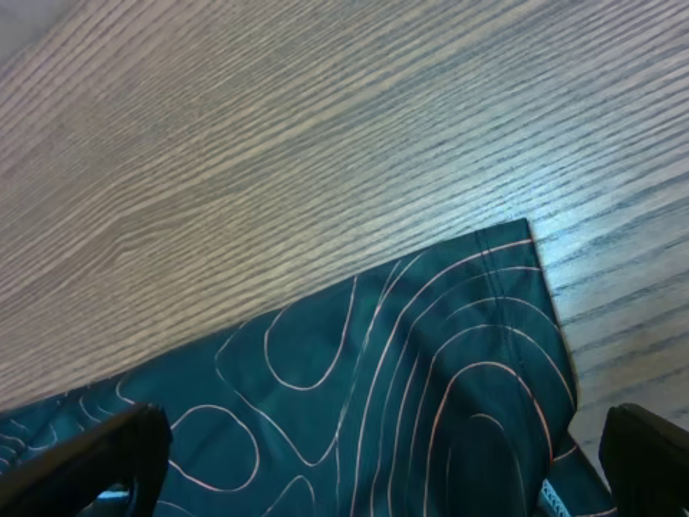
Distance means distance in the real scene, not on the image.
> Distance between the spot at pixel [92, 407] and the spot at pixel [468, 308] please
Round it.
9 in
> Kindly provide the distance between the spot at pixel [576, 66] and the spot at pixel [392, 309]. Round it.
5 in
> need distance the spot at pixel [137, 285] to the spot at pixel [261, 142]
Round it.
4 in
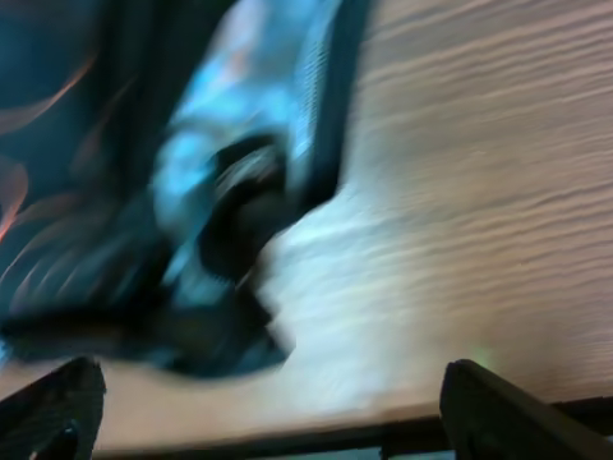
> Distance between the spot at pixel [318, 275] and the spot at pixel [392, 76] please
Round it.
4 in
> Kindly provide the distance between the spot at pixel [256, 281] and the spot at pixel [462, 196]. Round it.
4 in
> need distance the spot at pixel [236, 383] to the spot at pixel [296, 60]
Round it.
9 in
